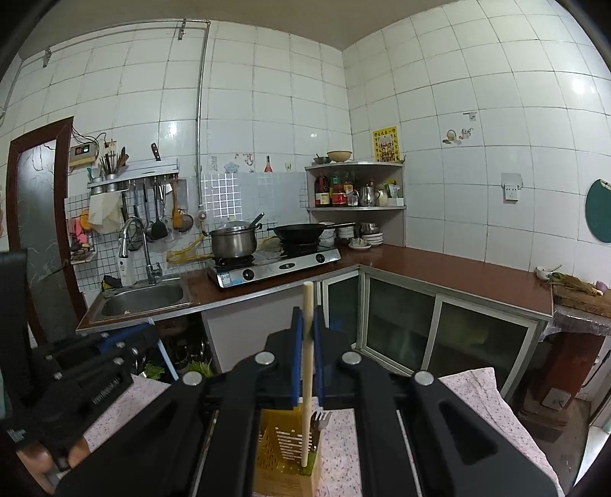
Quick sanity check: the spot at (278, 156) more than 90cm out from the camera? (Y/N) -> Y.
